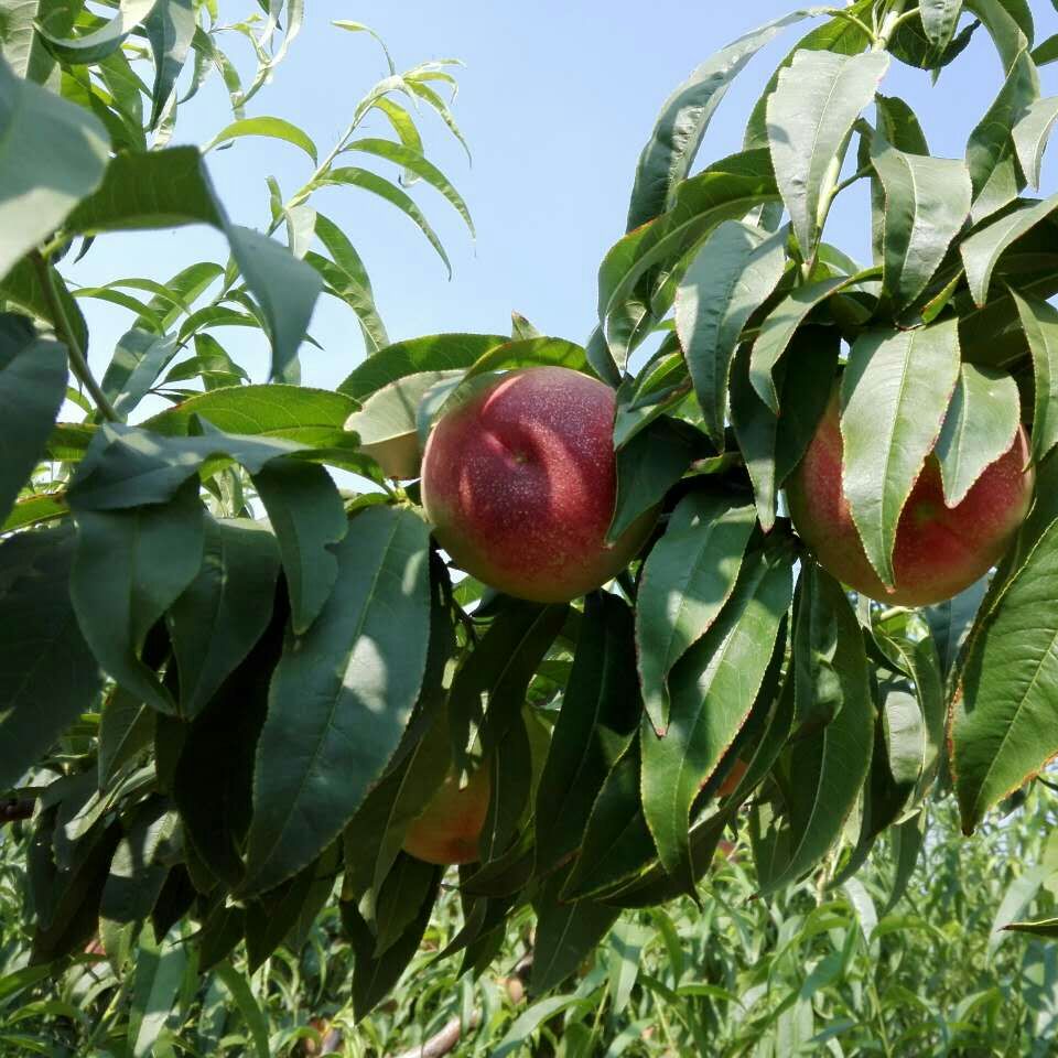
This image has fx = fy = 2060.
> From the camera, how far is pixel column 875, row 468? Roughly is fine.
Roughly 0.57 metres.
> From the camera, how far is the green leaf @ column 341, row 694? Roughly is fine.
Roughly 0.57 metres.
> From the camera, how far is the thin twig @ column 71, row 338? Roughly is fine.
Roughly 0.58 metres.
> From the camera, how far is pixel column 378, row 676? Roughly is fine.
Roughly 0.57 metres.
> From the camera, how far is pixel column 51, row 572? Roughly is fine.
Roughly 0.60 metres.
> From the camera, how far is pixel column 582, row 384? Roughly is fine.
Roughly 0.66 metres.
